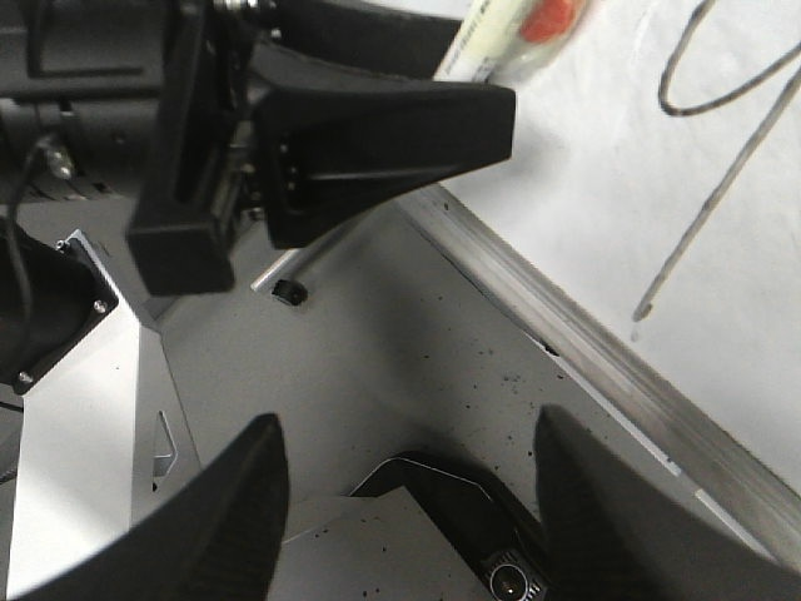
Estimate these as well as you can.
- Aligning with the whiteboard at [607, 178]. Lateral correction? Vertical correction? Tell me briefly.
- Roughly 64 millimetres right and 35 millimetres up.
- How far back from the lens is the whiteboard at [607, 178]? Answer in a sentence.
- The camera is 192 millimetres from the whiteboard at [607, 178].
